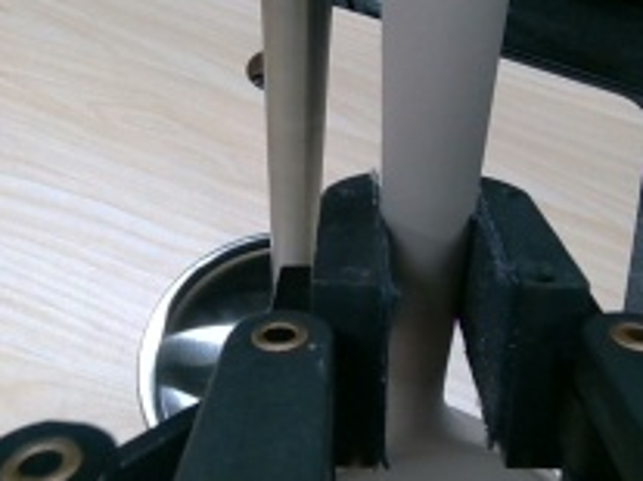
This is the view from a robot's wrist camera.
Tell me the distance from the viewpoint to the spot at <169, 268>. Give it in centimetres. 37.4
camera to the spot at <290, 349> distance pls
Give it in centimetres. 7.1
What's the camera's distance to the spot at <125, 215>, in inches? 15.4
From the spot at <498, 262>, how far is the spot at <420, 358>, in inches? 1.1
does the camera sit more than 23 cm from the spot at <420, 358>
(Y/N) N
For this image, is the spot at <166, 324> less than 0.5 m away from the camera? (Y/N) Y
